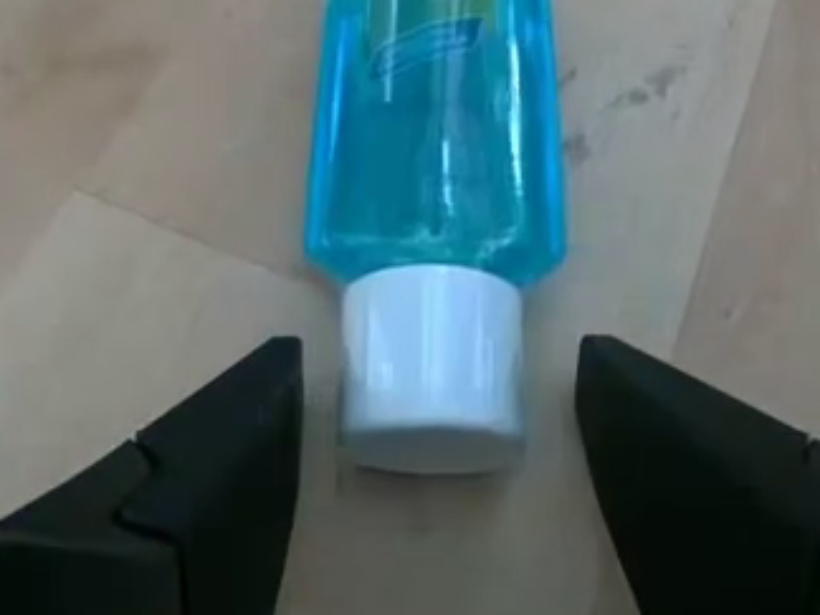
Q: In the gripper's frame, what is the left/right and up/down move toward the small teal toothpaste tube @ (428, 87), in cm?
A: It's 0.1 cm left and 3.5 cm up in the gripper's frame.
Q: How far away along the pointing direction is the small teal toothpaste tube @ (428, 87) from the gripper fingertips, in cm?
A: Around 1.0 cm to go.
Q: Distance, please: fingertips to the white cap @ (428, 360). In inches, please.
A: 0.7 in in a straight line.
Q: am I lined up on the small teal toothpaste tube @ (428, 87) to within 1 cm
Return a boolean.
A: False
